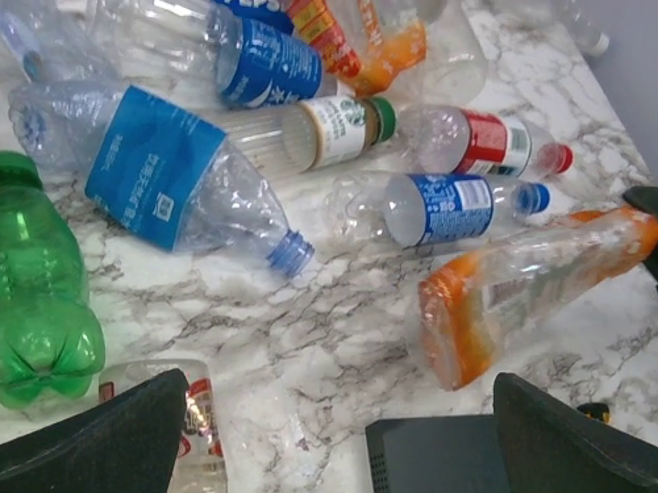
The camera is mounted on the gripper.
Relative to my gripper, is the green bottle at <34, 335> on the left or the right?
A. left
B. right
A

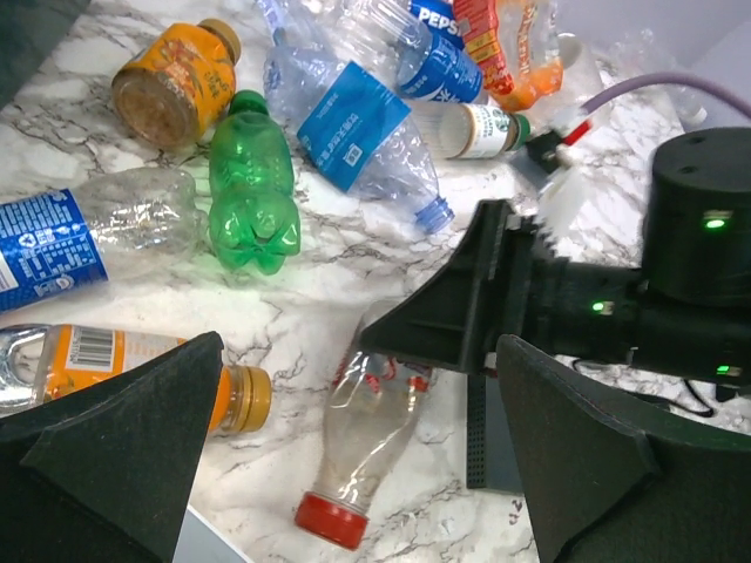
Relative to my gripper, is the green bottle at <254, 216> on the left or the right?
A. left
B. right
A

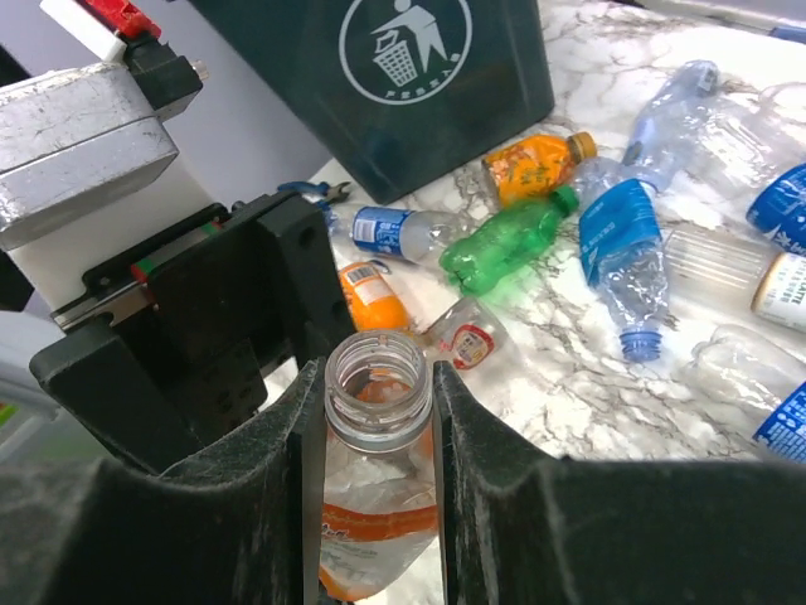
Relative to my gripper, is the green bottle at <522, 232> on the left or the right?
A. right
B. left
A

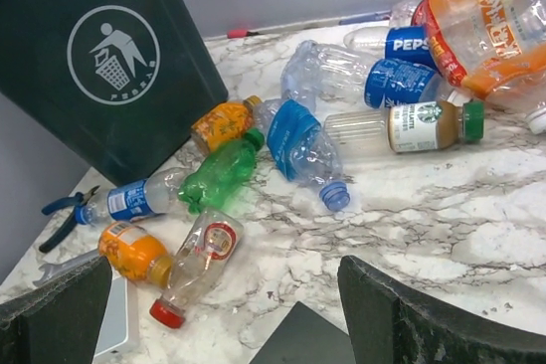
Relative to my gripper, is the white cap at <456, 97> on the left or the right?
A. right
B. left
A

